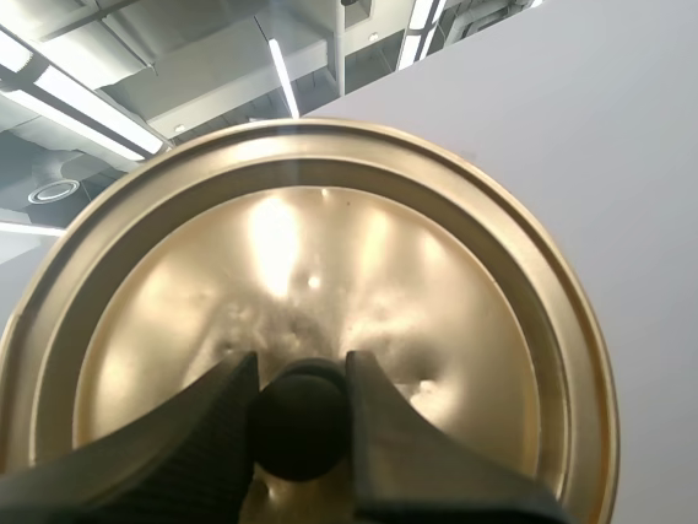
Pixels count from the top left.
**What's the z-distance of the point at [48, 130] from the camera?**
Approximately 2.04 m

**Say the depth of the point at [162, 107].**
Approximately 2.52 m

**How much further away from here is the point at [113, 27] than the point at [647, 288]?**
Approximately 1.58 m

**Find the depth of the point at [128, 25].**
Approximately 1.92 m

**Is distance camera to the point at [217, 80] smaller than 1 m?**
No

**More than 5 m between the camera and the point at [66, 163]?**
No

